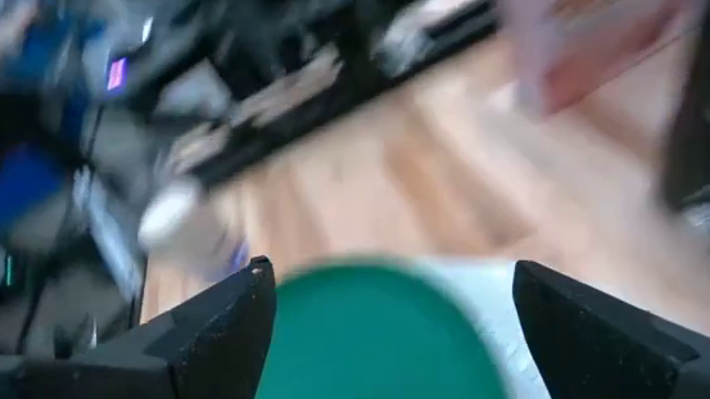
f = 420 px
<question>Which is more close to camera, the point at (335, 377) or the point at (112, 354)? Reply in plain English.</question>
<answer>The point at (112, 354), it seems.</answer>
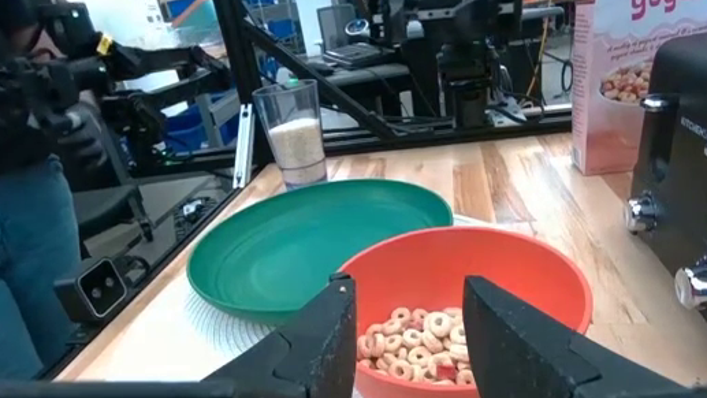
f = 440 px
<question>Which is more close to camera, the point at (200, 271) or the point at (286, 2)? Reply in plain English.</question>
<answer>The point at (200, 271), it seems.</answer>
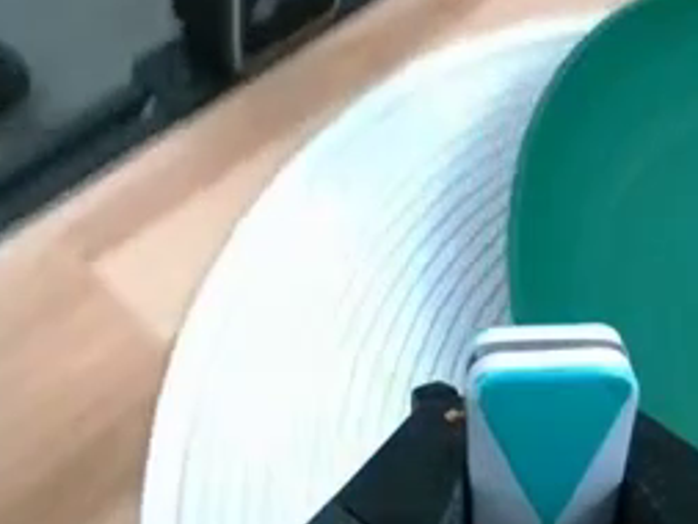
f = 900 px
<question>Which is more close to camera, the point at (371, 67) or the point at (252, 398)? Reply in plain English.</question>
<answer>The point at (252, 398), it seems.</answer>
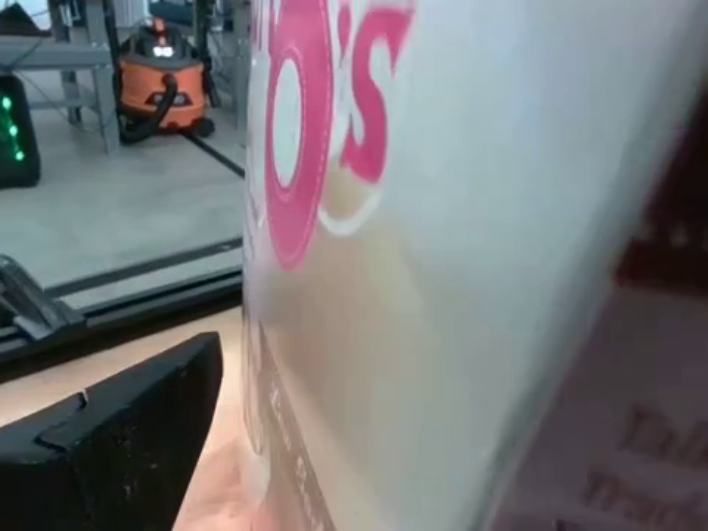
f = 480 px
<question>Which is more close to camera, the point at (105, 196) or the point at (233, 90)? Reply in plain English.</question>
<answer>The point at (105, 196), it seems.</answer>
